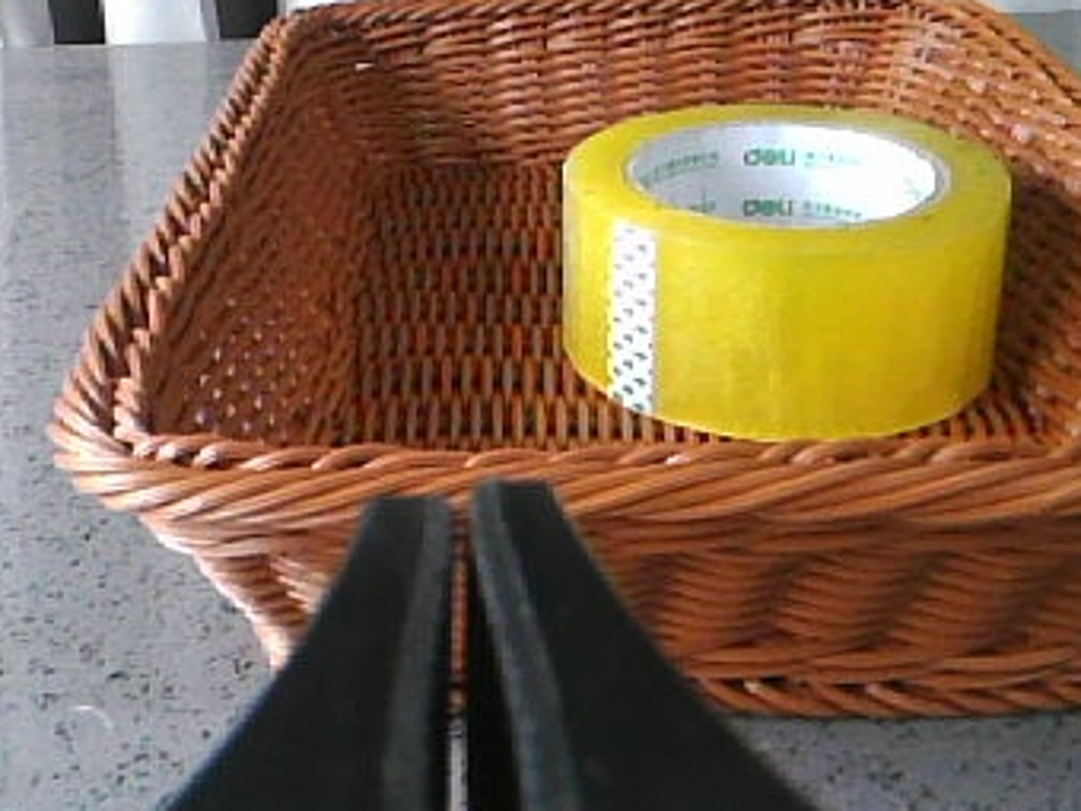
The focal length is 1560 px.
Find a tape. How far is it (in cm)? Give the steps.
Position in the image: (780, 268)
Endpoints: (564, 271), (999, 271)
Span in the image = 999 - 564 = 435 px
True span ≈ 10.4 cm
Depth = focal length * true span / span in the image = 1560 * 10.4 / 435 = 37.3 cm
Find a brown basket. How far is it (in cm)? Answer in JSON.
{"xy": [329, 332], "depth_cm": 41.4}
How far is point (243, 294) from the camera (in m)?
0.368
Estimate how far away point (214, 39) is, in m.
0.785
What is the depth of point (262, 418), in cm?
34.4
